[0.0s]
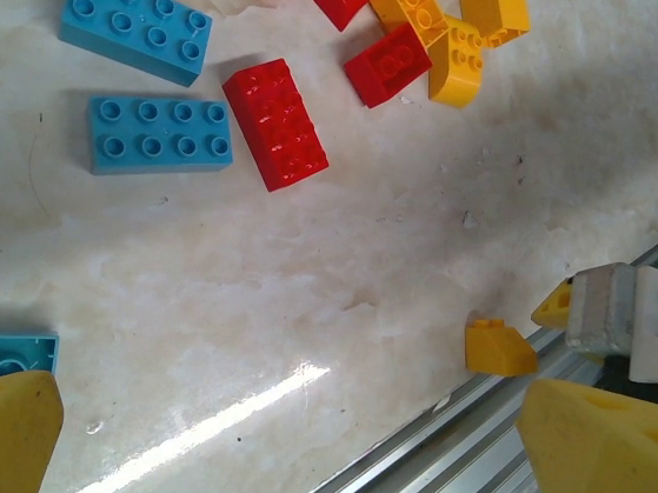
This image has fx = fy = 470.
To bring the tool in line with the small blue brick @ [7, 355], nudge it left.
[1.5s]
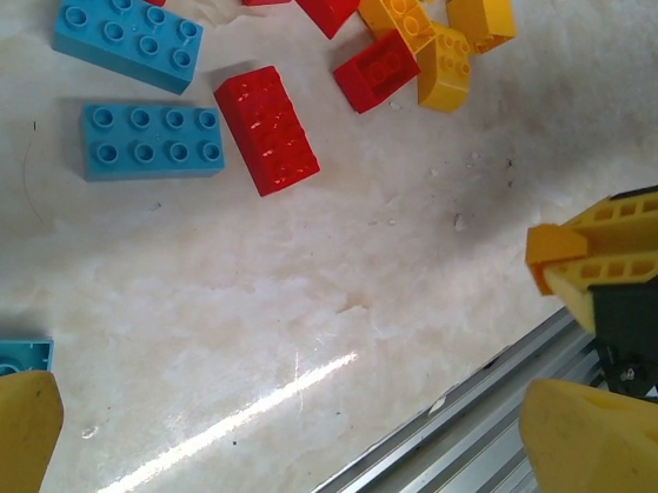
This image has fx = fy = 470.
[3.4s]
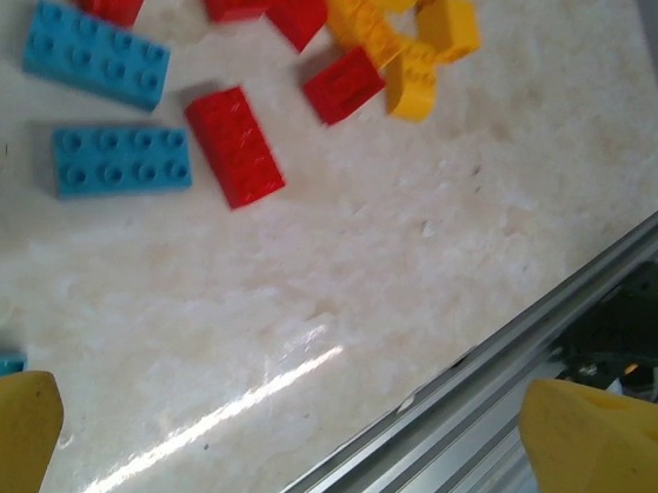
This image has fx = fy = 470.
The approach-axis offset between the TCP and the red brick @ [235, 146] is 18 cm.
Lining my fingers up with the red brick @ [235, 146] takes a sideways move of 3 cm left.
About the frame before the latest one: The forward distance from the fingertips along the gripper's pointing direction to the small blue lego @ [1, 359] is 7 cm.
